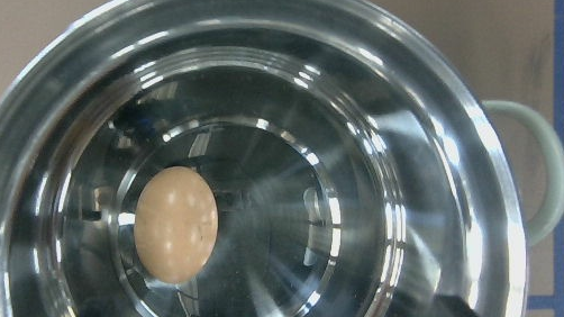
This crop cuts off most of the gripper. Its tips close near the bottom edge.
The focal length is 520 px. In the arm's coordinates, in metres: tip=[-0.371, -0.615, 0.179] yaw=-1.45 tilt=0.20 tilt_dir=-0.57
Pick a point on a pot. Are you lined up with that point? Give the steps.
Pot: at (351, 159)
Going straight down, the gripper lands at: (220, 232)
Offset right in the image: about 0.073 m
Offset up in the image: about 0.042 m
Image right, in the arm's axes = (cos(yaw), sin(yaw)) = (cos(-1.45), sin(-1.45)) = (0.121, -0.993)
Image up, in the arm's axes = (-sin(yaw), cos(yaw)) = (0.993, 0.121)
Move = offset right * image right + offset up * image up = 0.073 * (0.121, -0.993) + 0.042 * (0.993, 0.121) = (0.051, -0.067) m
Target = tip + move = (-0.371, -0.615) + (0.051, -0.067) = (-0.320, -0.682) m
Distance to move = sqrt(0.051^2 + (-0.067)^2) = 0.084 m
Lined up (within 0.02 m)? 0.084 >= 0.02, so no
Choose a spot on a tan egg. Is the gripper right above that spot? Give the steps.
Tan egg: at (175, 215)
Going straight down, the gripper lands at: (220, 232)
Offset right in the image: about -0.026 m
Offset up in the image: about 0.012 m
Image right, in the arm's axes = (cos(yaw), sin(yaw)) = (cos(-1.45), sin(-1.45)) = (0.121, -0.993)
Image up, in the arm's axes = (-sin(yaw), cos(yaw)) = (0.993, 0.121)
Move = offset right * image right + offset up * image up = -0.026 * (0.121, -0.993) + 0.012 * (0.993, 0.121) = (0.009, 0.027) m
Target = tip + move = (-0.371, -0.615) + (0.009, 0.027) = (-0.362, -0.588) m
Distance to move = sqrt(0.009^2 + 0.027^2) = 0.028 m
Lined up (within 0.02 m)? 0.028 >= 0.02, so no
